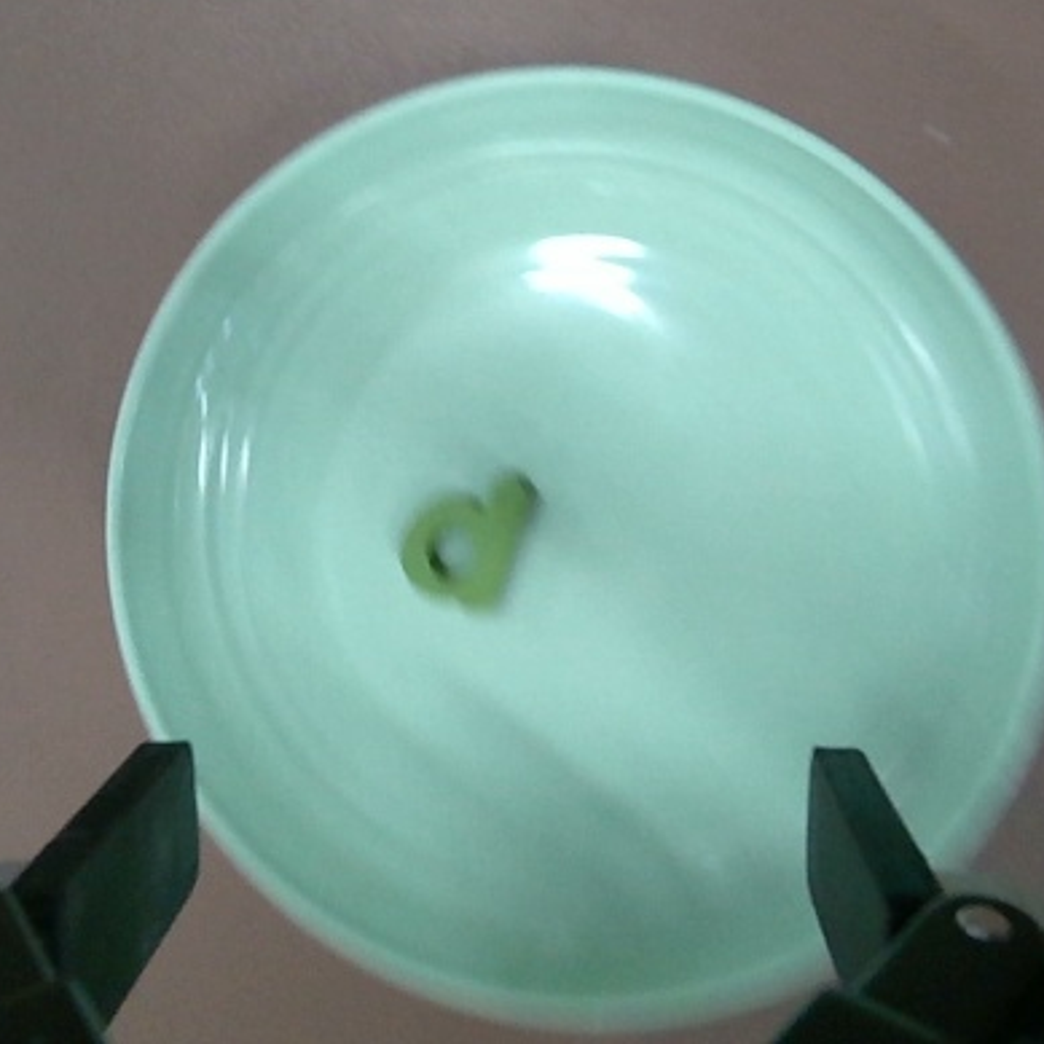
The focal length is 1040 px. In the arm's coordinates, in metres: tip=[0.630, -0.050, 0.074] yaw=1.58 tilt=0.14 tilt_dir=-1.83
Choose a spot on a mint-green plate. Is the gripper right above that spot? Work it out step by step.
Mint-green plate: pixel (827, 428)
Where the gripper would land: (564, 669)
Error right in the image ~ 0.059 m
Error up in the image ~ 0.054 m
Image right, in the arm's axes = (cos(yaw), sin(yaw)) = (cos(1.58), sin(1.58)) = (-0.009, 1.000)
Image up, in the arm's axes = (-sin(yaw), cos(yaw)) = (-1.000, -0.009)
Move = error right * image right + error up * image up = 0.059 * (-0.009, 1.000) + 0.054 * (-1.000, -0.009) = (-0.055, 0.059) m
Goal = tip + move = (0.630, -0.050) + (-0.055, 0.059) = (0.575, 0.009) m
Length of the move = sqrt((-0.055)**2 + 0.059**2) = 0.081 m
Lined up (within 0.02 m)? 0.081 >= 0.02, so no
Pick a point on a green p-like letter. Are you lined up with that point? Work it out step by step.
Green p-like letter: pixel (465, 540)
Where the gripper would land: (564, 669)
Error right in the image ~ -0.022 m
Error up in the image ~ 0.030 m
Image right, in the arm's axes = (cos(yaw), sin(yaw)) = (cos(1.58), sin(1.58)) = (-0.009, 1.000)
Image up, in the arm's axes = (-sin(yaw), cos(yaw)) = (-1.000, -0.009)
Move = error right * image right + error up * image up = -0.022 * (-0.009, 1.000) + 0.030 * (-1.000, -0.009) = (-0.030, -0.022) m
Goal = tip + move = (0.630, -0.050) + (-0.030, -0.022) = (0.600, -0.072) m
Length of the move = sqrt((-0.030)**2 + (-0.022)**2) = 0.037 m
Lined up (within 0.02 m)? 0.037 >= 0.02, so no
